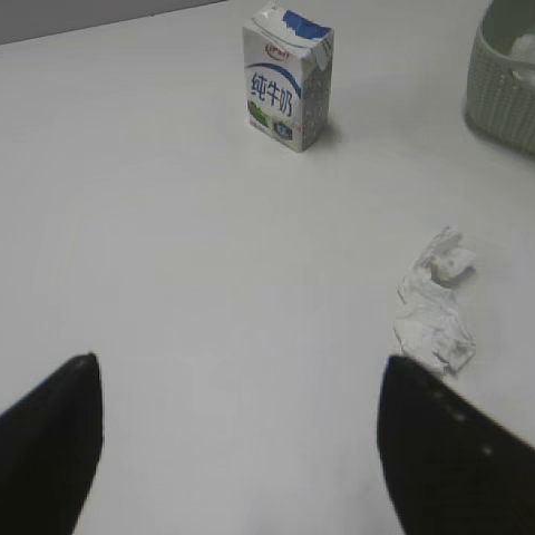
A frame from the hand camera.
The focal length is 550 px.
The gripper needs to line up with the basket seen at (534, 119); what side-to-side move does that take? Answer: Just about 222 mm right.
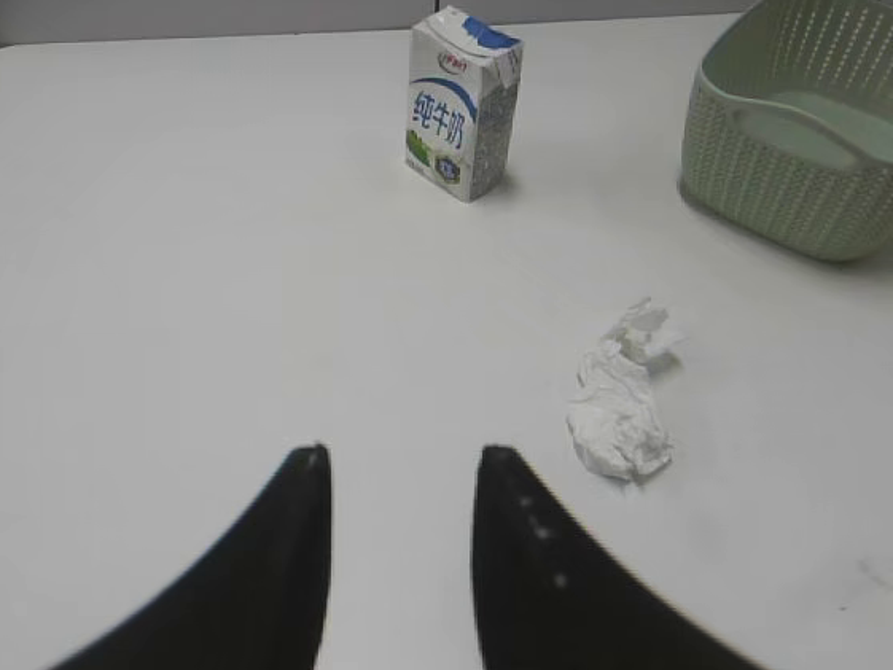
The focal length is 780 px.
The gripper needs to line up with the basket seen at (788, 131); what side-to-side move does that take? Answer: Just about 219 mm right.
